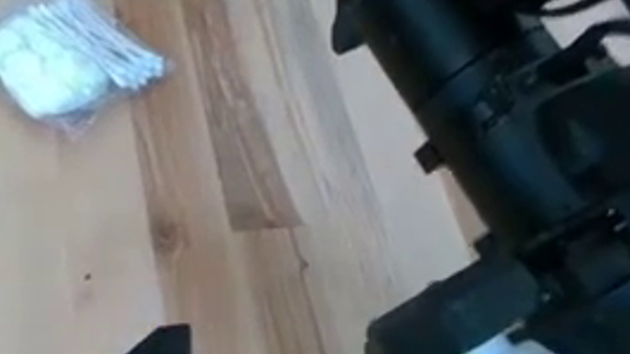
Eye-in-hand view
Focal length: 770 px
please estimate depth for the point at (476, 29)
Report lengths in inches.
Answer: Seen from the camera, the point at (476, 29) lies at a depth of 11 in.
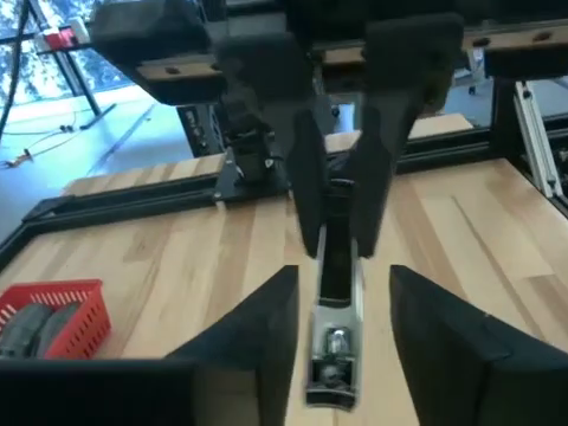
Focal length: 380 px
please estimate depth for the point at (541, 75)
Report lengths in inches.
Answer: Seen from the camera, the point at (541, 75) lies at a depth of 6 in.
